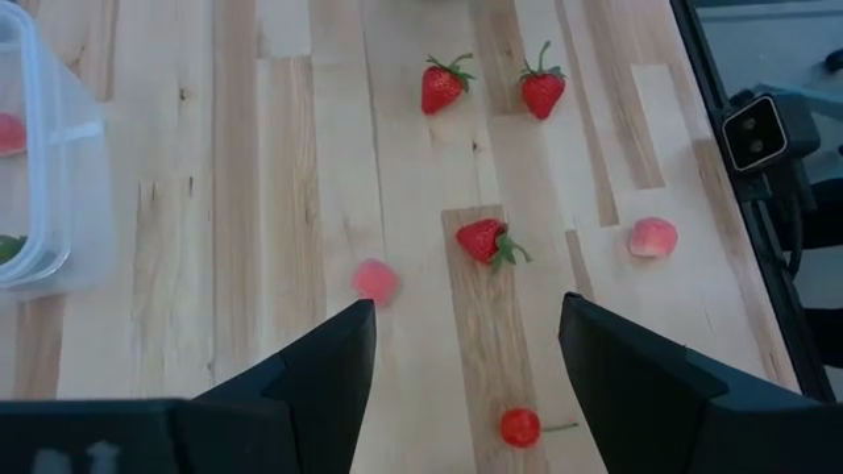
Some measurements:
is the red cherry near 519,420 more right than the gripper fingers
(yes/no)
yes
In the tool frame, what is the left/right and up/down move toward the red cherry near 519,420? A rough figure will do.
5 cm to the right and 14 cm down.
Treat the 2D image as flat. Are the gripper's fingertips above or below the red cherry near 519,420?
Above.
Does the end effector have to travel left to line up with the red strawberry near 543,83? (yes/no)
no
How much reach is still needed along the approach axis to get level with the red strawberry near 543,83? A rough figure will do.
Approximately 24 cm.
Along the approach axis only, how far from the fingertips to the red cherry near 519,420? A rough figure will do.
Roughly 11 cm.
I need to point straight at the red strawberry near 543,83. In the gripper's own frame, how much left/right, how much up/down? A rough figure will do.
8 cm to the right and 6 cm up.
